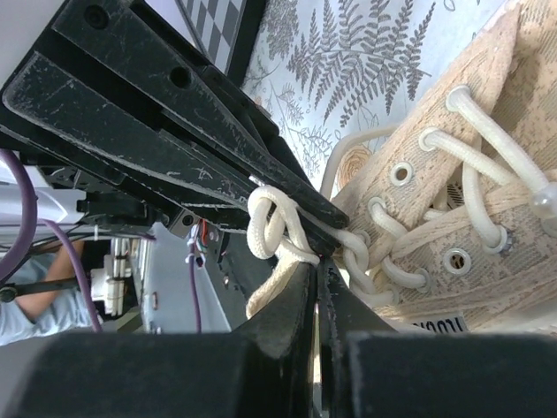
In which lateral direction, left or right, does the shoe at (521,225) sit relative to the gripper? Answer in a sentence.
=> To grasp the shoe at (521,225), the jaws have to slide right.
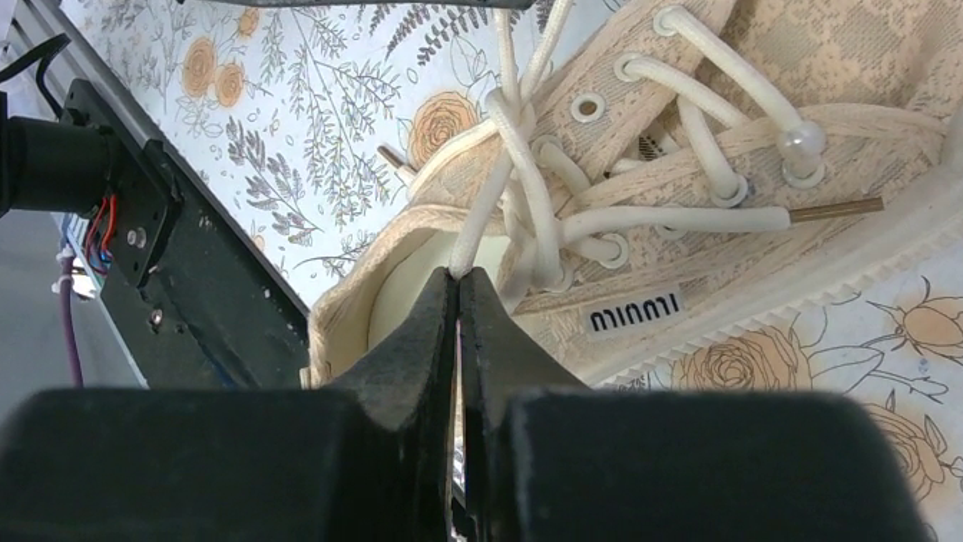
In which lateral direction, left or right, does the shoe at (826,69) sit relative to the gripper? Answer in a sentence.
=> To grasp the shoe at (826,69), the jaws have to slide right.
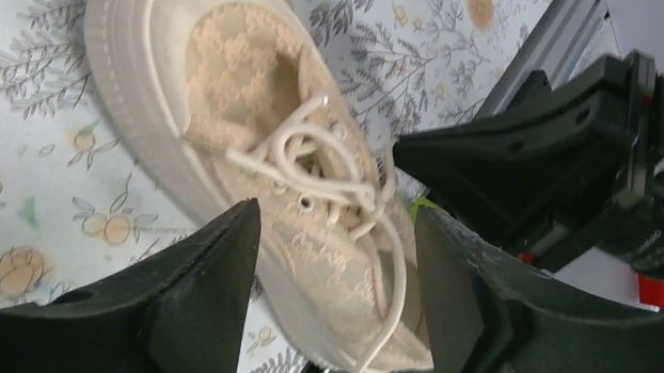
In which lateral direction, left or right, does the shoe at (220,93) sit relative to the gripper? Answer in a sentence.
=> To grasp the shoe at (220,93), the jaws have to slide left.
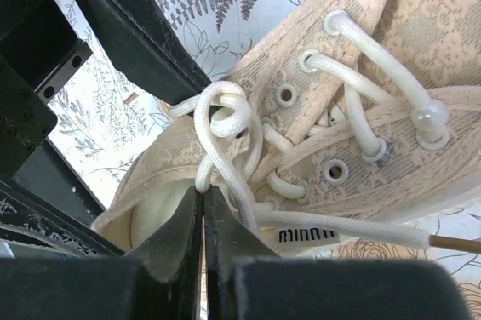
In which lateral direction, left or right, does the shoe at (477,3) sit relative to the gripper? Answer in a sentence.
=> To grasp the shoe at (477,3), the jaws have to slide right.
